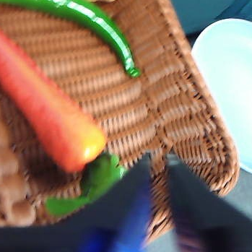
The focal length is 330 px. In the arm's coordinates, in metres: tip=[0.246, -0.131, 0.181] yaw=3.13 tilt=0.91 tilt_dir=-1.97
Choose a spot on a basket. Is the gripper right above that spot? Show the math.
Basket: at (201, 133)
Where the gripper would land: (65, 221)
Error right in the picture ≈ 0.102 m
Error up in the picture ≈ 0.074 m
Picture right, in the arm's axes = (cos(yaw), sin(yaw)) = (cos(3.13), sin(3.13)) = (-1.000, 0.012)
Picture up, in the arm's axes = (-sin(yaw), cos(yaw)) = (-0.012, -1.000)
Move = error right × picture right + error up × picture up = 0.102 × (-1.000, 0.012) + 0.074 × (-0.012, -1.000) = (-0.103, -0.073) m
Goal = tip + move = (0.246, -0.131) + (-0.103, -0.073) = (0.143, -0.204) m
Length of the move = √((-0.103)² + (-0.073)²) = 0.126 m
Lined up (within 0.02 m)? 0.126 ≥ 0.02, so no
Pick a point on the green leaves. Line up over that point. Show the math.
Green leaves: at (92, 179)
Where the gripper would land: (65, 221)
Error right in the picture ≈ 0.007 m
Error up in the picture ≈ 0.024 m
Picture right, in the arm's axes = (cos(yaw), sin(yaw)) = (cos(3.13), sin(3.13)) = (-1.000, 0.012)
Picture up, in the arm's axes = (-sin(yaw), cos(yaw)) = (-0.012, -1.000)
Move = error right × picture right + error up × picture up = 0.007 × (-1.000, 0.012) + 0.024 × (-0.012, -1.000) = (-0.007, -0.024) m
Goal = tip + move = (0.246, -0.131) + (-0.007, -0.024) = (0.239, -0.155) m
Length of the move = √((-0.007)² + (-0.024)²) = 0.025 m
Already lined up (within 0.02 m)? 0.025 ≥ 0.02, so no
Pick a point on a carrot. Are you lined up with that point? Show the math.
Carrot: at (39, 96)
Where the gripper would land: (65, 221)
Error right in the picture ≈ -0.039 m
Error up in the picture ≈ 0.081 m
Picture right, in the arm's axes = (cos(yaw), sin(yaw)) = (cos(3.13), sin(3.13)) = (-1.000, 0.012)
Picture up, in the arm's axes = (-sin(yaw), cos(yaw)) = (-0.012, -1.000)
Move = error right × picture right + error up × picture up = -0.039 × (-1.000, 0.012) + 0.081 × (-0.012, -1.000) = (0.038, -0.081) m
Goal = tip + move = (0.246, -0.131) + (0.038, -0.081) = (0.284, -0.212) m
Length of the move = √(0.038² + (-0.081)²) = 0.089 m
Lined up (within 0.02 m)? 0.089 ≥ 0.02, so no
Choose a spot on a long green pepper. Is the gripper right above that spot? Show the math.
Long green pepper: at (60, 1)
Where the gripper would land: (65, 221)
Error right in the picture ≈ -0.035 m
Error up in the picture ≈ 0.177 m
Picture right, in the arm's axes = (cos(yaw), sin(yaw)) = (cos(3.13), sin(3.13)) = (-1.000, 0.012)
Picture up, in the arm's axes = (-sin(yaw), cos(yaw)) = (-0.012, -1.000)
Move = error right × picture right + error up × picture up = -0.035 × (-1.000, 0.012) + 0.177 × (-0.012, -1.000) = (0.033, -0.177) m
Goal = tip + move = (0.246, -0.131) + (0.033, -0.177) = (0.279, -0.308) m
Length of the move = √(0.033² + (-0.177)²) = 0.180 m
Lined up (within 0.02 m)? 0.180 ≥ 0.02, so no
